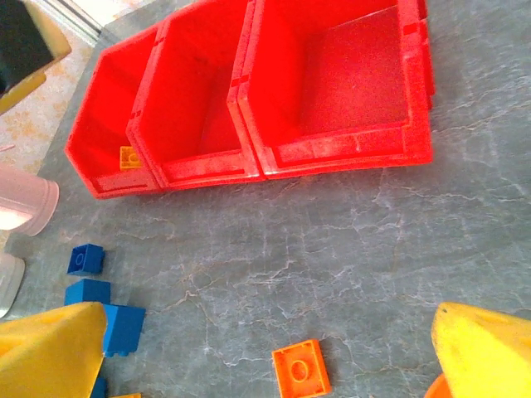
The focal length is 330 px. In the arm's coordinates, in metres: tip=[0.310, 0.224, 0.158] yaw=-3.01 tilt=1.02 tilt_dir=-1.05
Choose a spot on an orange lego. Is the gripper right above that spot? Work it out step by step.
Orange lego: pixel (300, 371)
Spot straight below the gripper: (389, 336)
Gap right in the image ≈ -0.057 m
Gap up in the image ≈ -0.021 m
Image right, in the arm's axes = (cos(yaw), sin(yaw)) = (cos(-3.01), sin(-3.01)) = (-0.991, -0.131)
Image up, in the arm's axes = (-sin(yaw), cos(yaw)) = (0.131, -0.991)
Move = gap right × image right + gap up × image up = -0.057 × (-0.991, -0.131) + (-0.021) × (0.131, -0.991) = (0.054, 0.028) m
Target = tip + move = (0.310, 0.224) + (0.054, 0.028) = (0.364, 0.252) m
Distance to move = √(0.054² + 0.028²) = 0.061 m
Lined up (within 0.02 m)? 0.061 ≥ 0.02, so no
